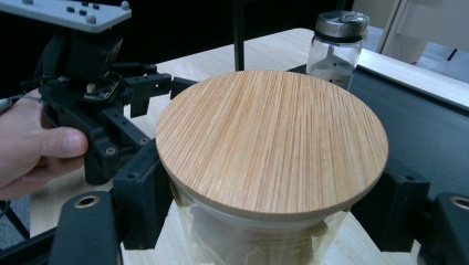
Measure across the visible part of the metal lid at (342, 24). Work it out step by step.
True size ≈ 5.3 cm
Edges: (316, 24), (367, 24)
Apparent size = 367 − 316 = 51 px
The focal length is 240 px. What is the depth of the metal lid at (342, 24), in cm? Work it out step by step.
Depth = focal length × true size / apparent size = 240 × 5.3 / 51 = 24.9 cm
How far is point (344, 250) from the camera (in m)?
0.19
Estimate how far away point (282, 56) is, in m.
0.48
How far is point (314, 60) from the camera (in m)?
0.28
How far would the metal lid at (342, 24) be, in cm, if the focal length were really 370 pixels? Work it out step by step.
Depth = focal length × true size / apparent size = 370 × 5.3 / 51 = 38.5 cm
